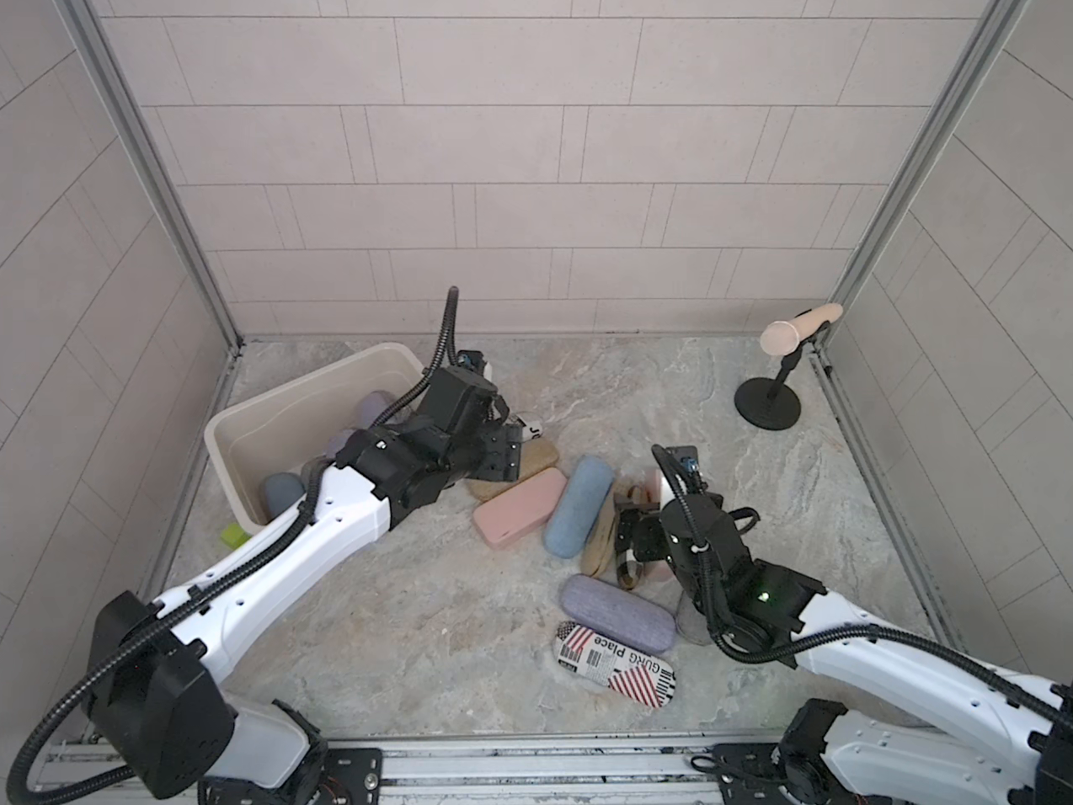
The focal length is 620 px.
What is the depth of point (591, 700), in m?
0.805
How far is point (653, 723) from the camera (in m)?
0.786
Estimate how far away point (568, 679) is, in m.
0.819
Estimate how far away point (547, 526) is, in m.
0.927
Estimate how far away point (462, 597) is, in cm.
89.2
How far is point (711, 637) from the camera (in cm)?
59.4
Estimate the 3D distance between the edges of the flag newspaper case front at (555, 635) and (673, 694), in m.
0.163
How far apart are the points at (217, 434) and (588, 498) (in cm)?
53.7
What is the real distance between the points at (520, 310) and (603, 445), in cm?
32.6
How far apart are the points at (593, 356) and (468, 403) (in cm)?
64.7
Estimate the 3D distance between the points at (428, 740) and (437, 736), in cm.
1.4
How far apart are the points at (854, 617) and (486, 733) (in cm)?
46.8
